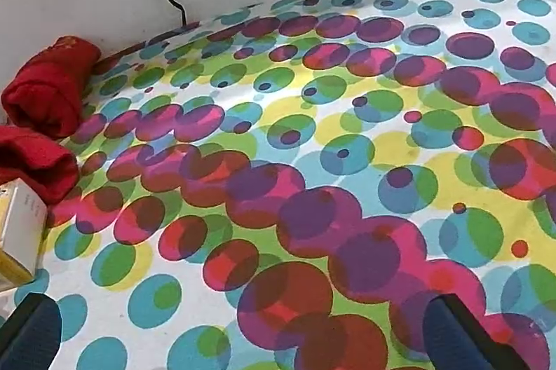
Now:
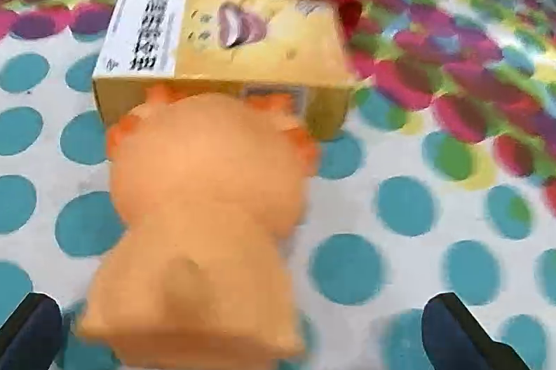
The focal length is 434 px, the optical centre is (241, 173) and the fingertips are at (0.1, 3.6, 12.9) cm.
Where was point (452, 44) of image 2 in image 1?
[165, 141]
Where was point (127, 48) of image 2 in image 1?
out of view
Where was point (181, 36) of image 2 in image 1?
out of view
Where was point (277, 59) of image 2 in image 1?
out of view
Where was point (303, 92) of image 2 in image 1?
out of view
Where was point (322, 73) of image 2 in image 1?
out of view
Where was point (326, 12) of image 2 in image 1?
[10, 191]
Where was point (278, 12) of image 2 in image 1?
out of view
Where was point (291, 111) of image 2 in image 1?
out of view
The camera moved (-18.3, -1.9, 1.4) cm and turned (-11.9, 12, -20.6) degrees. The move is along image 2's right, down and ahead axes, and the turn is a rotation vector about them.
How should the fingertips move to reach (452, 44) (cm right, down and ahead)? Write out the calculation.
Same point in image 1: (165, 141)
Lens distortion: too large to triangulate
Estimated depth ≈ 20.2 cm
Right of the camera ≈ 11.1 cm
Down from the camera ≈ -6.8 cm
Offset = (right, down, depth) − fingertips = (11.1, -6.8, 20.2) − (0.1, 3.6, 12.9) = (11.0, -10.4, 7.3) cm
Between the fingers? no
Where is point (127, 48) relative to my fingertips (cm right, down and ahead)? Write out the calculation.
Same point in image 1: out of view, so can't triangulate
Estimated depth ≈ 13.9 cm
Right of the camera ≈ -3.9 cm
Down from the camera ≈ -4.3 cm
Offset = (right, down, depth) − fingertips = (-3.9, -4.3, 13.9) − (0.1, 3.6, 12.9) = (-4.0, -7.9, 1.0) cm
Between the fingers? no
